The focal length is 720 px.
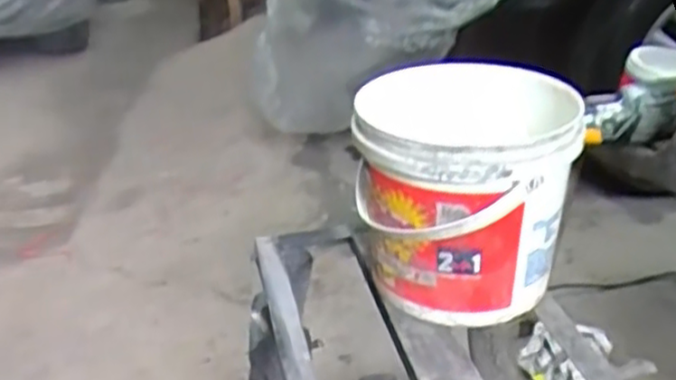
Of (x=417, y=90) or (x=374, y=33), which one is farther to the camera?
(x=374, y=33)

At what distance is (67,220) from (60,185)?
0.570ft

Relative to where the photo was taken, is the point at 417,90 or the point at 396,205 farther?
the point at 417,90

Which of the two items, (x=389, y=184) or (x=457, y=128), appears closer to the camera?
(x=389, y=184)

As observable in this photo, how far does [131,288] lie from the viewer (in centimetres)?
153.5

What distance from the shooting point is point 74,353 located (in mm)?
1307

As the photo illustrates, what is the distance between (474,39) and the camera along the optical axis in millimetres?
1428

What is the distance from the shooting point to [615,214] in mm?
1492

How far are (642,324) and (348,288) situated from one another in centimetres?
49.7

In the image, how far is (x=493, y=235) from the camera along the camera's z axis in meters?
0.58

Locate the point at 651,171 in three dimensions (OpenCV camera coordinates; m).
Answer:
(0.376, -0.022, 0.863)

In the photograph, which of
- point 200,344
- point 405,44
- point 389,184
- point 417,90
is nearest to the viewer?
point 389,184

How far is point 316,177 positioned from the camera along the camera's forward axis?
1.66 m

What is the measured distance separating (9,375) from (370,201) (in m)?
0.94

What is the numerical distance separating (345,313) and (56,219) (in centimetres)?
99.1

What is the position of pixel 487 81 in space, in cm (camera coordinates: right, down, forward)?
(15.3, -11.0, 73.4)

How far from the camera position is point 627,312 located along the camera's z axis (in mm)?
1181

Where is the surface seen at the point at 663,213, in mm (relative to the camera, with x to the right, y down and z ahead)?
(679, 48, 1499)

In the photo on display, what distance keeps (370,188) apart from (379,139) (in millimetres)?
62

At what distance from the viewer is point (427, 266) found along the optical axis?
2.028 ft

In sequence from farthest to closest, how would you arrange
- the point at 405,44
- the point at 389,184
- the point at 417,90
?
the point at 405,44
the point at 417,90
the point at 389,184

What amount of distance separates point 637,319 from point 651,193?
0.46 metres

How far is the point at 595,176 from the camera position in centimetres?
165.9
